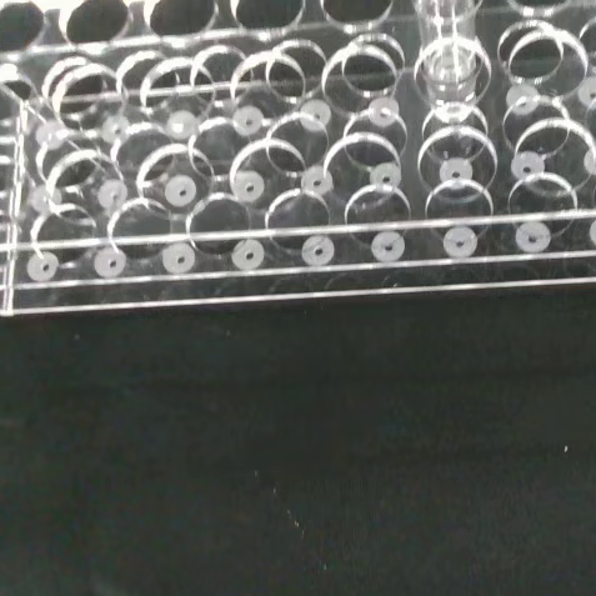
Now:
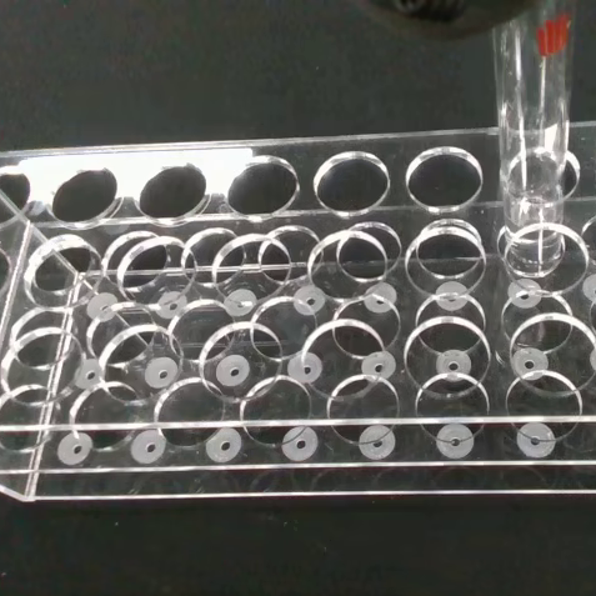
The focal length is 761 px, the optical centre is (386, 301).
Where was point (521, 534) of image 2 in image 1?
[446, 322]
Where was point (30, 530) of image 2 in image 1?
[14, 339]
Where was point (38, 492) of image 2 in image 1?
[15, 306]
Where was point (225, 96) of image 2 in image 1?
out of view
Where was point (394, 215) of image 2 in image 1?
[312, 33]
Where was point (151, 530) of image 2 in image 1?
[123, 334]
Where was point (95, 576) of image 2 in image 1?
[78, 375]
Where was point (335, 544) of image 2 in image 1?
[285, 338]
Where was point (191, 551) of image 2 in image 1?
[160, 350]
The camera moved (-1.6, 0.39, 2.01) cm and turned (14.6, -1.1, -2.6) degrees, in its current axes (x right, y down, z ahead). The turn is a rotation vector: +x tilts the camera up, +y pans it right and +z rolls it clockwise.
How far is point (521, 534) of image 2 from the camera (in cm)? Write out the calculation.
Match in image 1: (446, 322)
Lens distortion: small
Without the rotation = (446, 322) rotated by (-14.6, 1.1, 2.6) degrees = (458, 525)
Shift in x = 458 - 521 = -63 px
Pixels from centre = 458 - 386 = 72 px
Depth = (focal length × move right - pixels from centre × move ahead) / shift = (761 × (-1.6) - 72 × 2.01) / (-63) = (-1217.6 - 144.72) / (-63) = -1362.32 / (-63) = 21.6 cm
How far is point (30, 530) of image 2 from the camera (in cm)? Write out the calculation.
Match in image 1: (14, 339)
Lens distortion: small
Without the rotation = (14, 339) rotated by (-14.6, 1.1, 2.6) degrees = (10, 521)
Shift in x = 10 - 30 = -20 px
Pixels from centre = 10 - 386 = -376 px
Depth = (focal length × move right - pixels from centre × move ahead) / shift = (761 × (-1.6) - (-376) × 2.01) / (-20) = (-1217.6 - (-755.76)) / (-20) = -461.84 / (-20) = 23.1 cm
